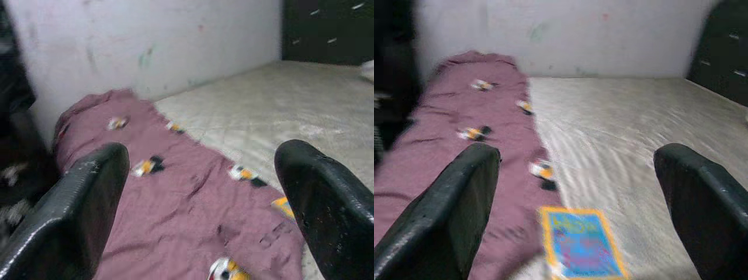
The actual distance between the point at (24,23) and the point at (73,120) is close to 48.1 centimetres.
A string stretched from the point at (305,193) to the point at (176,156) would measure 75.4 centimetres.
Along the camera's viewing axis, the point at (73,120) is 115.2 centimetres out.
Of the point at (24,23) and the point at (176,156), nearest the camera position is the point at (176,156).
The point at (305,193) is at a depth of 7.8 centimetres.
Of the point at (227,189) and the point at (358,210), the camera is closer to the point at (358,210).
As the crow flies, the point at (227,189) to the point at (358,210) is 59.6 centimetres.
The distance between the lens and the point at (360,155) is 70.1 centimetres.
